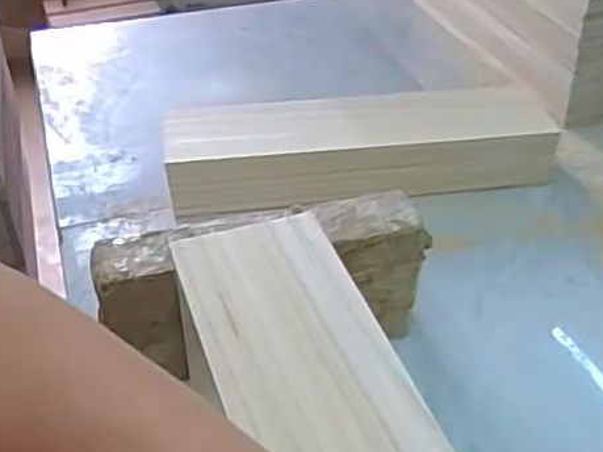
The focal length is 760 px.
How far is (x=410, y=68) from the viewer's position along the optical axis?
2.913 feet

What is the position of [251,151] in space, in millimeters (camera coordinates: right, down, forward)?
(-42, -62, 637)

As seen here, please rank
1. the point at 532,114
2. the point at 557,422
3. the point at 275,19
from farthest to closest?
the point at 275,19
the point at 532,114
the point at 557,422

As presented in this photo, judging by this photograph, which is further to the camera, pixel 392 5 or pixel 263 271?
pixel 392 5

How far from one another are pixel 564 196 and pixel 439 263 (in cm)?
16.2

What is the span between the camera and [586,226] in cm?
64.7

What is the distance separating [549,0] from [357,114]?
0.237 metres

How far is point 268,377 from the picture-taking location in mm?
364

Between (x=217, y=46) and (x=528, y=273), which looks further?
(x=217, y=46)

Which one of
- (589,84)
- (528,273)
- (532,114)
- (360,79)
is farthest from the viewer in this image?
(360,79)

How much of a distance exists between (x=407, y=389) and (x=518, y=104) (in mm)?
410

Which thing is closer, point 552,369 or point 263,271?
point 263,271

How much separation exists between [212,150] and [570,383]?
0.334m

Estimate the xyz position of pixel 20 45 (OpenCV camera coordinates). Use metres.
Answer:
(-0.844, -0.542, 2.289)

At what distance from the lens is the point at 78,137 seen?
764mm

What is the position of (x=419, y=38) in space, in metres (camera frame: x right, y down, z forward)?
(0.145, -0.229, 0.933)

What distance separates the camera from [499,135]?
65.1 centimetres

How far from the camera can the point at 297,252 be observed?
0.424m

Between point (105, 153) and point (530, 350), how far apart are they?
44.1 cm

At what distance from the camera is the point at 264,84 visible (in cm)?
85.1

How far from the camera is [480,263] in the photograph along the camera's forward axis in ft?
1.995

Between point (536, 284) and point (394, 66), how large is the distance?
1.273 ft

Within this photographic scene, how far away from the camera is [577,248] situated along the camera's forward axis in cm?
62.3
